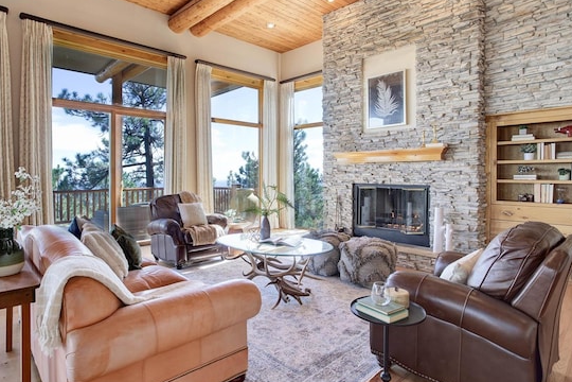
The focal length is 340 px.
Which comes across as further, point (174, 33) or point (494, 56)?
point (174, 33)

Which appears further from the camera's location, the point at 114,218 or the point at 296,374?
the point at 114,218

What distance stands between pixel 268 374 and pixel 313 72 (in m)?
6.13

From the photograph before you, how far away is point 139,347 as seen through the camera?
146 centimetres

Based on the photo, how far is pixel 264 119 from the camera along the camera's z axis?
7442 millimetres

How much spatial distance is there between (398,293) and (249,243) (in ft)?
6.82

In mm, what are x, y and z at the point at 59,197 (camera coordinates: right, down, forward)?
(-3266, 99, 4799)

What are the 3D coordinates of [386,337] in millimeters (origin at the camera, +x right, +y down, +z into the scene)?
(497, 733, 1726)

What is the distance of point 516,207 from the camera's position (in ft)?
14.9

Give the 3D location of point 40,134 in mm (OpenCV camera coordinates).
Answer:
(-3253, -751, 4409)

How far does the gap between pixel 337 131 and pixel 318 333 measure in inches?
157

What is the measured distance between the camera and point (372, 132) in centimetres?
553

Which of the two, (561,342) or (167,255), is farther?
(167,255)

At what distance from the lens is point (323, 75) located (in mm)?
6181

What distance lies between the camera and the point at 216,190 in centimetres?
672

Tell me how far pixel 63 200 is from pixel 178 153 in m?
1.88

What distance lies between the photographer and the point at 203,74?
6224 millimetres

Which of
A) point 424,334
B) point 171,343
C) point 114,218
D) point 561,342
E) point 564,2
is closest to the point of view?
point 171,343

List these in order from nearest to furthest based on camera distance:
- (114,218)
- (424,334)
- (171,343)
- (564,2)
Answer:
(171,343)
(424,334)
(564,2)
(114,218)

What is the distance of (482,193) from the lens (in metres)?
4.56

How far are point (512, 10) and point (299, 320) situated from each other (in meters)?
4.48

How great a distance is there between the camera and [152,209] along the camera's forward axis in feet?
16.1

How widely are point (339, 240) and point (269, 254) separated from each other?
4.72 ft
